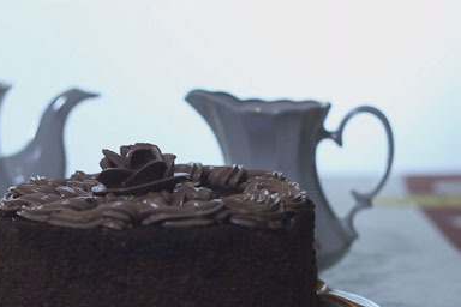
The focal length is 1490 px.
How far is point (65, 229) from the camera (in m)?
0.690
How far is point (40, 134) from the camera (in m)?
1.004
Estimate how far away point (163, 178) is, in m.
0.749
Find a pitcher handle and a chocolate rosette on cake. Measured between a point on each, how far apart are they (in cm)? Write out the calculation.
Pitcher handle: pixel (375, 191), depth ~ 94.1 cm
Chocolate rosette on cake: pixel (137, 170), depth ~ 74.0 cm
Gap in the image plane ~ 15.4 cm
Depth gap = 94.1 - 74.0 = 20.1 cm
Straight-line distance = sqrt(gap in the image plane**2 + depth gap**2) = sqrt(15.4**2 + 20.1**2) = 25.3 cm
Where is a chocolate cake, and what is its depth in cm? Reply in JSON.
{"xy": [150, 266], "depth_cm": 67.8}
